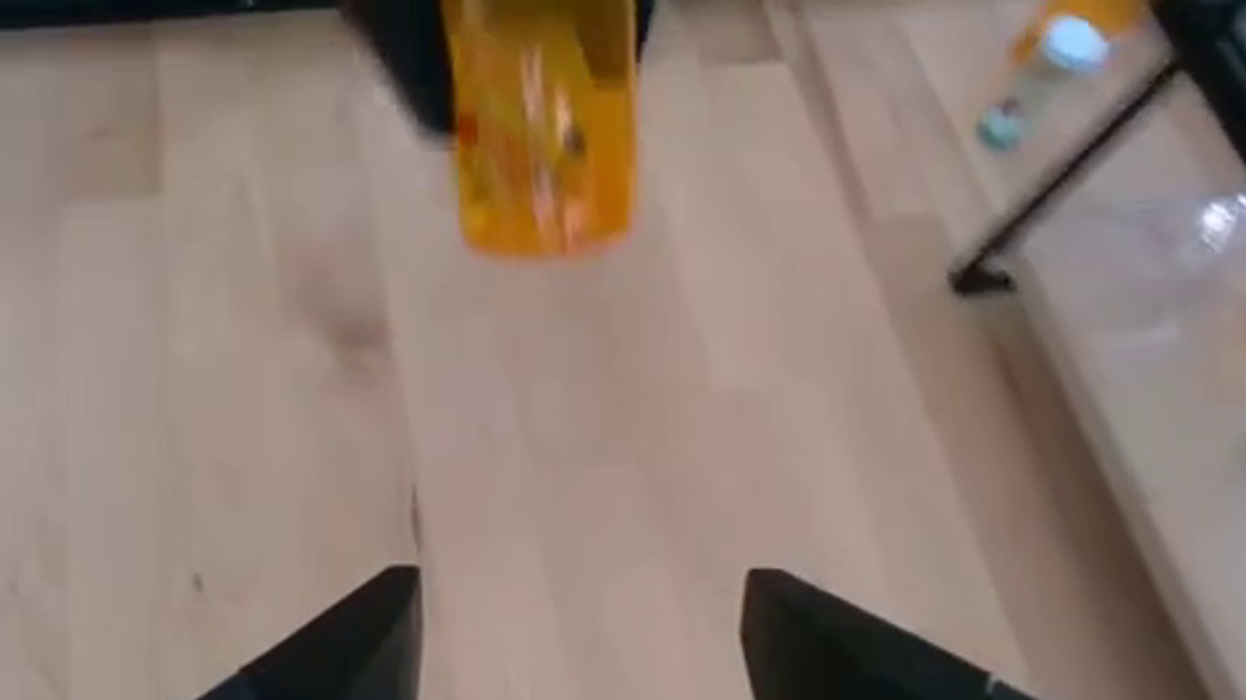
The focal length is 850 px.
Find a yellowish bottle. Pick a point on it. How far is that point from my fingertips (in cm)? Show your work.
Where the fingertips would meet: pixel (583, 603), depth ≈ 10.9 cm
Yellowish bottle: pixel (539, 51), depth ≈ 15.1 cm
Forward = object depth − fingertip depth = 15.1 − 10.9 = 4.2 cm
Right of the fingertips ≈ -0.4 cm
Down from the fingertips ≈ -9.1 cm
Straight-line distance = √(forward² + right² + down²) = √(4.2² + (-0.4)² + (-9.1)²) = 10.0 cm
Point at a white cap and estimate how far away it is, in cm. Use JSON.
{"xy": [1074, 48], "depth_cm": 39.7}
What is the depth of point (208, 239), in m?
0.391
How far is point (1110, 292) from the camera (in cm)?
36.8
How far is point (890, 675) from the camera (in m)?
0.075
